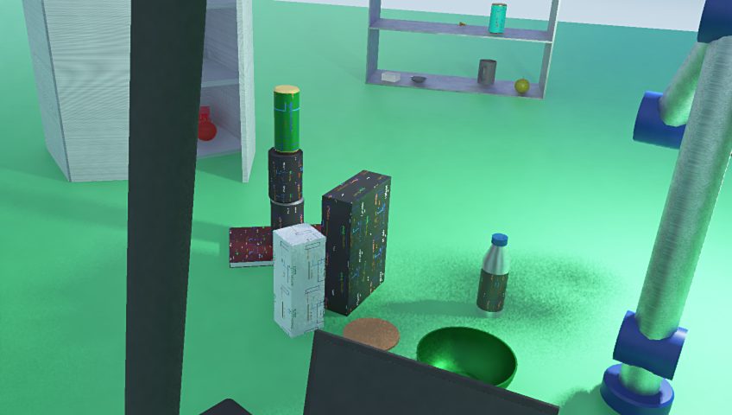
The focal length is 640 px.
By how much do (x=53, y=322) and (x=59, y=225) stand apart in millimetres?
415

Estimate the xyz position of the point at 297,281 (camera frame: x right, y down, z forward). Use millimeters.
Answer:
(-119, 128, 1112)

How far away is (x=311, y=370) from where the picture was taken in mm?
854

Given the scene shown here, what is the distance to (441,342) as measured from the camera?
110.3 cm

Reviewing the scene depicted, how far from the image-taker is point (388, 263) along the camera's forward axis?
1.420 meters

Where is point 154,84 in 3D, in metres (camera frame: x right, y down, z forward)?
(-0.119, -0.069, 0.359)

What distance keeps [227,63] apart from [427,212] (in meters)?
0.836

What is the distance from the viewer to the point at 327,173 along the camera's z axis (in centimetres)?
188.8

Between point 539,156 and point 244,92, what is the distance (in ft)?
3.264

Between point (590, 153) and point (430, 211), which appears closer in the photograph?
point (430, 211)

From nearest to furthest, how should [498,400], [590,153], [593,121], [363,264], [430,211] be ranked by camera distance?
[498,400], [363,264], [430,211], [590,153], [593,121]

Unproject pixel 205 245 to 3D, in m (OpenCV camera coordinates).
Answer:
(-0.362, 0.087, 1.452)

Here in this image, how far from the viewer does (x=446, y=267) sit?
1414mm

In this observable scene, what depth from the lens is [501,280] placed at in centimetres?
120.8

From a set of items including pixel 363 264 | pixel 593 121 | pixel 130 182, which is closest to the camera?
pixel 130 182

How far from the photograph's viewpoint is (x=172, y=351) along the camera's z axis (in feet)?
1.488

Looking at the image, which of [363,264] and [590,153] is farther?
[590,153]

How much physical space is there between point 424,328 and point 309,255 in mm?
268

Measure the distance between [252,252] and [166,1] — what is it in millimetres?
1099

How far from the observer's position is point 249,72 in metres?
1.783

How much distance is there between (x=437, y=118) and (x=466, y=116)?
0.131 m

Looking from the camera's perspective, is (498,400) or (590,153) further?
(590,153)

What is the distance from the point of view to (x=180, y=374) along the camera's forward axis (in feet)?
1.571
